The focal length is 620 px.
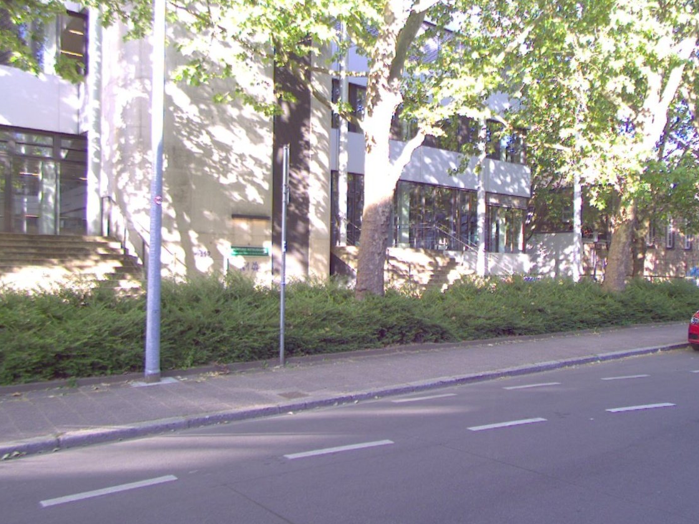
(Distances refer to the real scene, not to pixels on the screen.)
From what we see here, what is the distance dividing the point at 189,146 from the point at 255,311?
8577 mm

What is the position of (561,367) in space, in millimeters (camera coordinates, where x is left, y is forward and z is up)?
(-3592, 10365, -1716)

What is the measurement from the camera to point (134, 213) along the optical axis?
16.7 metres

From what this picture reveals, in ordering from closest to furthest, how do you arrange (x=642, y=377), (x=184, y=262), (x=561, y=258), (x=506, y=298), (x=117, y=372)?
(x=117, y=372) < (x=642, y=377) < (x=506, y=298) < (x=184, y=262) < (x=561, y=258)

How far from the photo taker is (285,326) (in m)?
9.46

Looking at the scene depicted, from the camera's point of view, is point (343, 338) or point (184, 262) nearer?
point (343, 338)

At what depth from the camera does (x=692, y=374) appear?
30.8 feet

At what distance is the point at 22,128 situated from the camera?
1911cm

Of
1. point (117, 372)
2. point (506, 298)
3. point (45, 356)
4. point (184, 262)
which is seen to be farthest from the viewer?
point (184, 262)

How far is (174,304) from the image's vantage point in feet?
32.4

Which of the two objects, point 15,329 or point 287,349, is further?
point 287,349

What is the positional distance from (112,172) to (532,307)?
37.9 feet

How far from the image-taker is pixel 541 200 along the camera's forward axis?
145 feet

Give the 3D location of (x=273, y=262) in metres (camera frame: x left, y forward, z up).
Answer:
(2.28, 18.70, 0.00)

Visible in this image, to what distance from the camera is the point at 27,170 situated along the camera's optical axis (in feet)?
92.2

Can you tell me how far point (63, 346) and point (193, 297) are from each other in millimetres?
2801

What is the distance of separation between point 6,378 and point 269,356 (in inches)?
137

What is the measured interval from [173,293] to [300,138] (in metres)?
10.2

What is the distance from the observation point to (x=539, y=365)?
10203mm

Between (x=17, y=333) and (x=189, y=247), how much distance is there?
30.9ft

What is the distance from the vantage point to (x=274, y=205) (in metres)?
18.7

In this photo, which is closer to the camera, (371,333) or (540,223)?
(371,333)

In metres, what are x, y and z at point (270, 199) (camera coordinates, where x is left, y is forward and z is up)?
(2.35, 18.57, 1.80)
